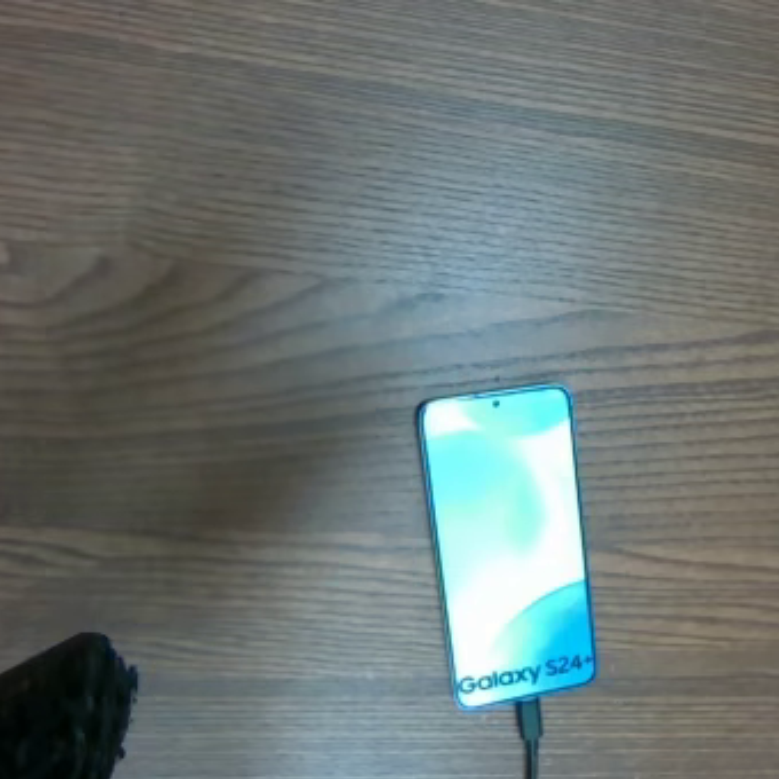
| longest extent of the phone | 0.157 m. |
| estimated width of the phone | 0.074 m. |
| the phone z-depth | 0.362 m. |
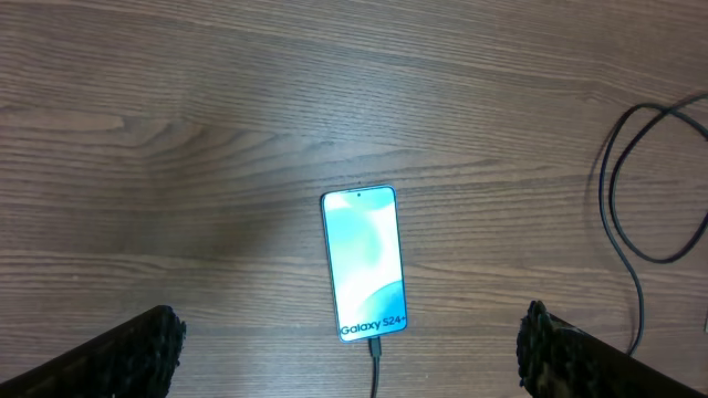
| the phone z-depth | 0.361 m. |
